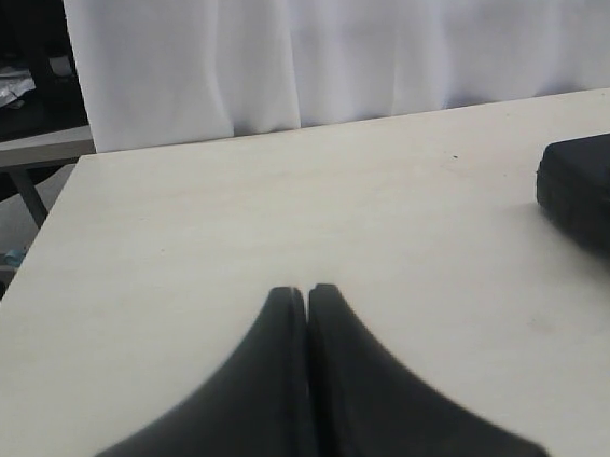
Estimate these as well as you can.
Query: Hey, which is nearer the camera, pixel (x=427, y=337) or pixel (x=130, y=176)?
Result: That's pixel (x=427, y=337).
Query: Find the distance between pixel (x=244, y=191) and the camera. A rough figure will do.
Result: Around 56 cm.
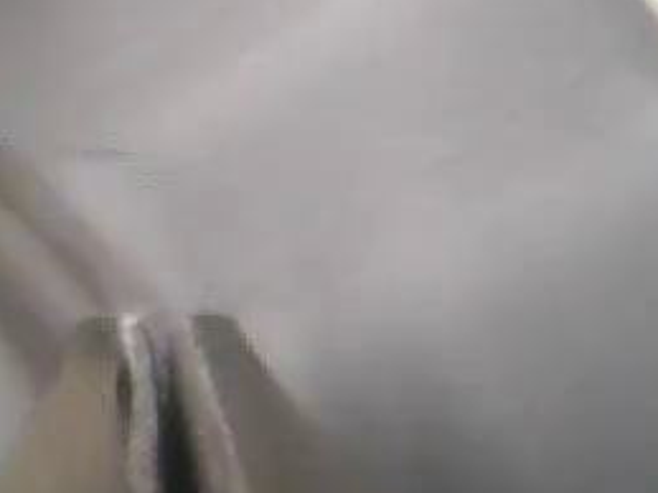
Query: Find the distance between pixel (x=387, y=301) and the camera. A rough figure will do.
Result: Around 18 cm.
